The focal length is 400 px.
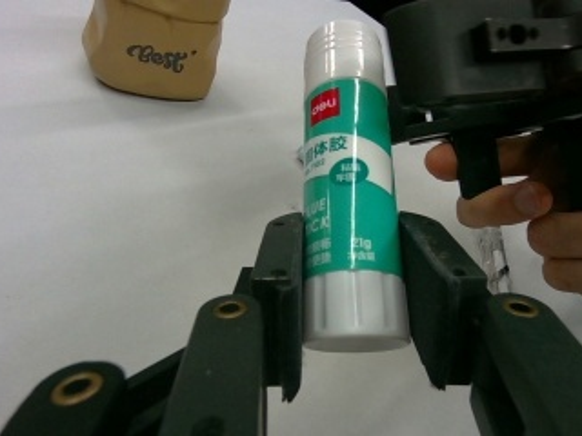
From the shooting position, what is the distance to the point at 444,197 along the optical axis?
0.30 m

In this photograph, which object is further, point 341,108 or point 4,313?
point 4,313

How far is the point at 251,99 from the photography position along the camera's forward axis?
0.31m

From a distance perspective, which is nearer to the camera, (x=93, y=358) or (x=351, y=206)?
(x=351, y=206)

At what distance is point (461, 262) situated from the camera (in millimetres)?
68

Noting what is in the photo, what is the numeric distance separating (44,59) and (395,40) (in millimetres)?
257

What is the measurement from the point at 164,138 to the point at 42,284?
114 millimetres

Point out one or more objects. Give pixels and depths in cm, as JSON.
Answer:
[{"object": "tan cup", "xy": [157, 44], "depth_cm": 23.8}, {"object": "glue stick", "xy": [348, 193], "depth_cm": 8.4}]

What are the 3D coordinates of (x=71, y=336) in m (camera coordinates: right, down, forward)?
(-0.082, 0.045, 0.152)

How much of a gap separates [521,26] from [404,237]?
0.206 ft

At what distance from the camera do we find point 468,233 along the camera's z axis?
279 millimetres

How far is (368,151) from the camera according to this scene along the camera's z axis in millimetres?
90

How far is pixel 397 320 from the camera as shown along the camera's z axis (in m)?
0.07

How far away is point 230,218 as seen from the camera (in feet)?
0.71

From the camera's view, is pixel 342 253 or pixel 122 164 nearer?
pixel 342 253

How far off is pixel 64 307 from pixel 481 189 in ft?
0.59

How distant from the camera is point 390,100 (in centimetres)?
15.6

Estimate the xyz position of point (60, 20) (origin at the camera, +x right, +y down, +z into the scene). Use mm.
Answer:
(-170, -146, 300)
